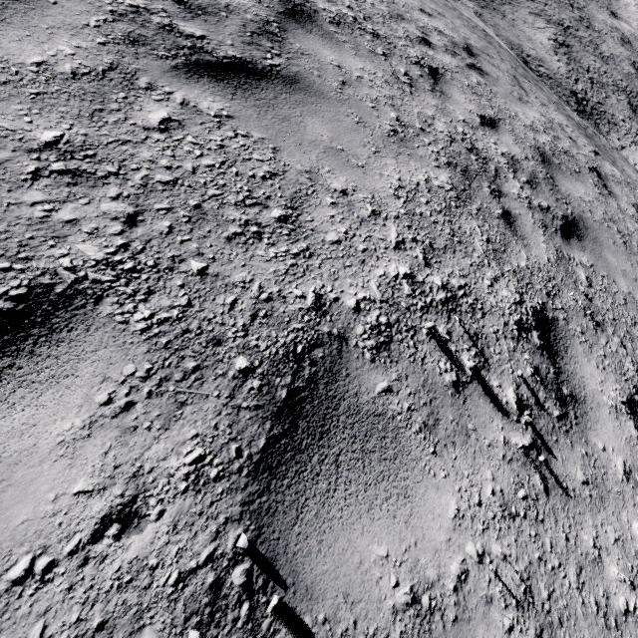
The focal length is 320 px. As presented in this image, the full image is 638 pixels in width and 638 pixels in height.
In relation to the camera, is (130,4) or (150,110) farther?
(130,4)

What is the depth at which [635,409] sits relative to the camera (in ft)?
8.43

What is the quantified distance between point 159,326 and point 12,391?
469 mm

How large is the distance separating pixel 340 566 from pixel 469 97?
5.93m

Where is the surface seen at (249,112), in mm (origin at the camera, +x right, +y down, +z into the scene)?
(-481, -1436, 2215)

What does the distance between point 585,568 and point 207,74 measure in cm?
369

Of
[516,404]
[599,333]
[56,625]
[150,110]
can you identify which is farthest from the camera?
[599,333]

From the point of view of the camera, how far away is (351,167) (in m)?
2.45

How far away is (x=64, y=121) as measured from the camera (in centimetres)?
154

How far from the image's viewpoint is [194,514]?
3.44ft

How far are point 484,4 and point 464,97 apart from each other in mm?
63507

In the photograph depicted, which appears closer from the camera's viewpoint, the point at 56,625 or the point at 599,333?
the point at 56,625

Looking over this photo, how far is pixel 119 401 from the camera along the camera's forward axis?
1.11m

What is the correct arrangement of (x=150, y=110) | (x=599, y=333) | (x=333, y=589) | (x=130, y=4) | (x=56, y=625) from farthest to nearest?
1. (x=599, y=333)
2. (x=130, y=4)
3. (x=150, y=110)
4. (x=333, y=589)
5. (x=56, y=625)

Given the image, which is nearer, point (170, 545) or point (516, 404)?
point (170, 545)

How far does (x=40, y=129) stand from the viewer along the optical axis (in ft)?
4.80

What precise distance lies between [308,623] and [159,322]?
1184 mm

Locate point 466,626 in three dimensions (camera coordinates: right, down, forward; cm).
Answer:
(58, 121, 125)

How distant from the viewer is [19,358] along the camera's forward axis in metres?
1.05

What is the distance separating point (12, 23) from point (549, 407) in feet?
12.5

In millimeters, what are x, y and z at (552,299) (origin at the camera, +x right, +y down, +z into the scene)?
(2090, -174, 2852)

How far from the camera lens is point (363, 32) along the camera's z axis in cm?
402

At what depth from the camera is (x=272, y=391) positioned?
1.36 metres
